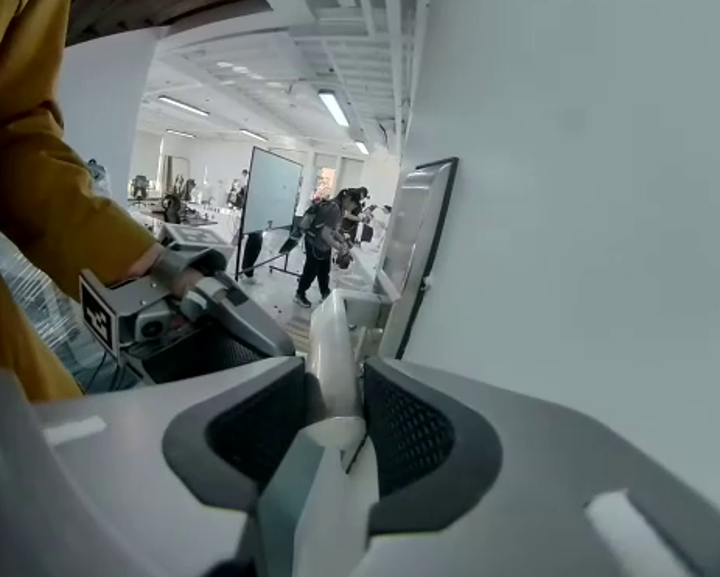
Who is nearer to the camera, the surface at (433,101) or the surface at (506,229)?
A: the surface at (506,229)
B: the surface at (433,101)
A
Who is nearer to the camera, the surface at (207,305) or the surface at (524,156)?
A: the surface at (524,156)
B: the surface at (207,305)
A
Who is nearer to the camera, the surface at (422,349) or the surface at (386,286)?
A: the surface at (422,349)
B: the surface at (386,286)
A
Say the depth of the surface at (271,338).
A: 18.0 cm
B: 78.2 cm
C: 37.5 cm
A
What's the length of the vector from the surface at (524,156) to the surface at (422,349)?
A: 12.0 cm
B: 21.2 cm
A
